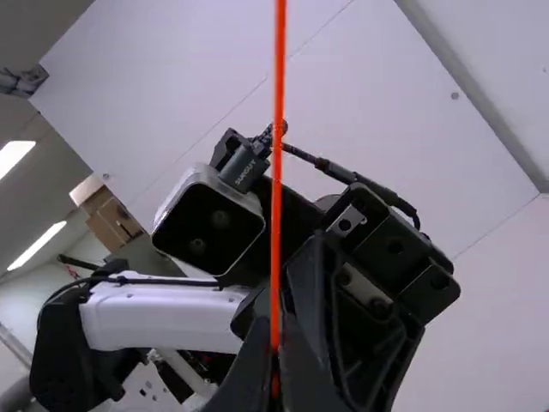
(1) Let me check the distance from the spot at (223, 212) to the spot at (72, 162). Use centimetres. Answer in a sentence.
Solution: That's roughly 387.3 centimetres.
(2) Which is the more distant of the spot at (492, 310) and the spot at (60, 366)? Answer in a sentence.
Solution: The more distant is the spot at (492, 310).
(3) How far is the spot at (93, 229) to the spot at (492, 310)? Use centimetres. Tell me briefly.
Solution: Best guess: 298.4 centimetres.
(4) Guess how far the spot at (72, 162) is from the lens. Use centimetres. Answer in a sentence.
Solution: I'd estimate 340.4 centimetres.
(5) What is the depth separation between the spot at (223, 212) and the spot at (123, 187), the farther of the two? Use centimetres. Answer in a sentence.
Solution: I'd say 66.0 centimetres.
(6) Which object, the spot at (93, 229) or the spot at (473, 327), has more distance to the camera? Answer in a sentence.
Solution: The spot at (93, 229) is deeper.
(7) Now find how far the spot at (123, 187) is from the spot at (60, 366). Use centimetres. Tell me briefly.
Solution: About 58.0 centimetres apart.
